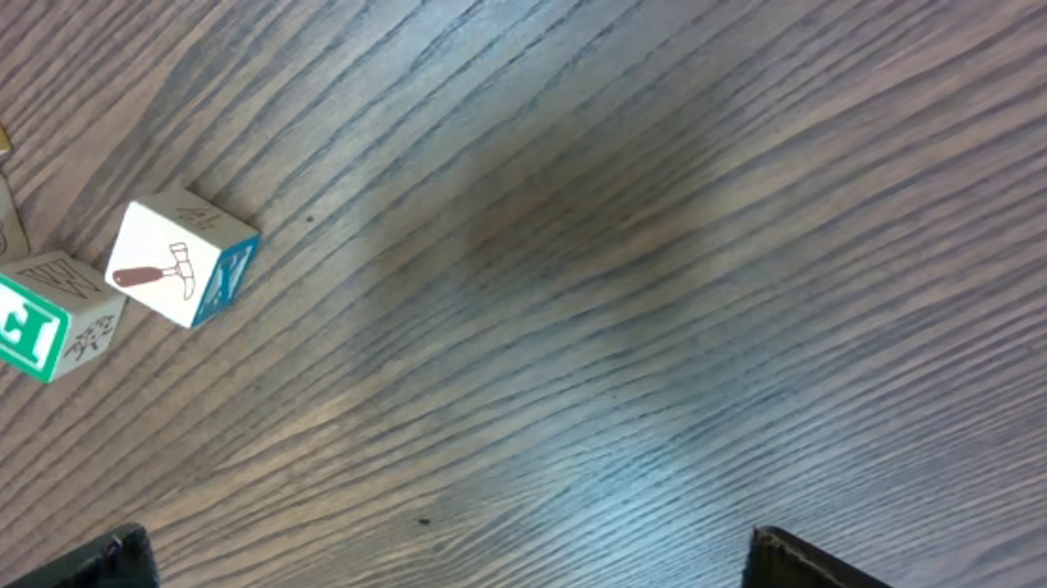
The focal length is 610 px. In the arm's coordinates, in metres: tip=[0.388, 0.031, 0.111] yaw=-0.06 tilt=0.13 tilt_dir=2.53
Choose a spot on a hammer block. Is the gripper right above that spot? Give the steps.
Hammer block: pixel (185, 247)
Where the gripper would land: (487, 316)
Gap right in the image ≈ -0.088 m
Gap up in the image ≈ 0.027 m
Image right, in the arm's axes = (cos(yaw), sin(yaw)) = (cos(-0.06), sin(-0.06)) = (0.998, -0.060)
Image up, in the arm's axes = (-sin(yaw), cos(yaw)) = (0.060, 0.998)
Move = gap right * image right + gap up * image up = -0.088 * (0.998, -0.060) + 0.027 * (0.060, 0.998) = (-0.086, 0.032) m
New position = tip + move = (0.388, 0.031) + (-0.086, 0.032) = (0.302, 0.063) m
Length of the move = sqrt((-0.086)^2 + 0.032^2) = 0.092 m
Lined up (within 0.02 m)? 0.092 >= 0.02, so no
